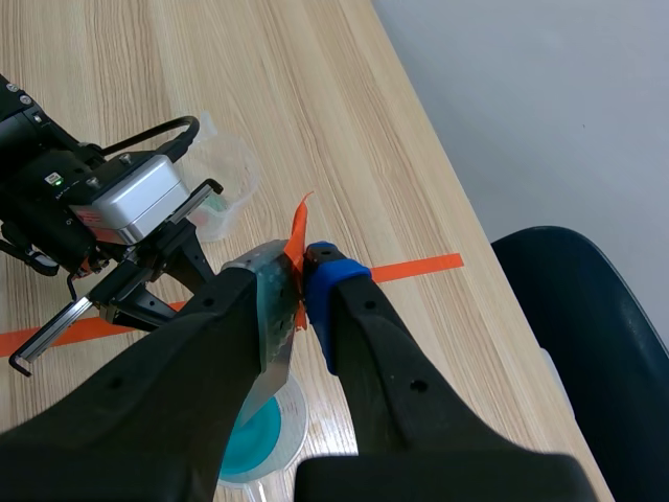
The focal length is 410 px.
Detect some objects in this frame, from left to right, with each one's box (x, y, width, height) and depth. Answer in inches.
1. orange tape strip: [0, 301, 185, 56], 14.3 in
2. clear plastic cup: [176, 112, 84, 131], 19.7 in
3. clear plastic cup: [218, 374, 90, 128], 14.0 in
4. orange tape strip: [370, 253, 94, 30], 19.9 in
5. black chair: [492, 227, 177, 275], 20.6 in

